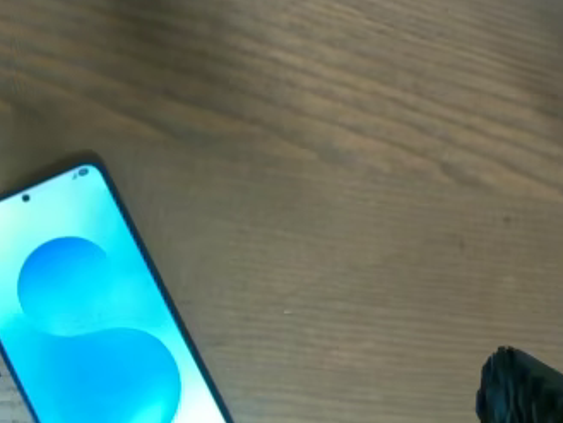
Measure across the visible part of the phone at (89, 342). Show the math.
True span ≈ 7.6 cm
Endpoints: (15, 380), (171, 302)
Span in the image = sqrt((171 - 15)^2 + (380 - 302)^2) = 174 px
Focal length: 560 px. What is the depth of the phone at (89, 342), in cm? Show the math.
Distance = focal length * true span / span in the image = 560 * 7.6 / 174 = 24.5 cm
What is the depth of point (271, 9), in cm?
32.1
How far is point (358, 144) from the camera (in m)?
0.320
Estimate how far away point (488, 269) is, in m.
0.329
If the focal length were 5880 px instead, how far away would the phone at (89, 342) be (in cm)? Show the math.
Distance = focal length * true span / span in the image = 5880 * 7.6 / 174 = 256.8 cm
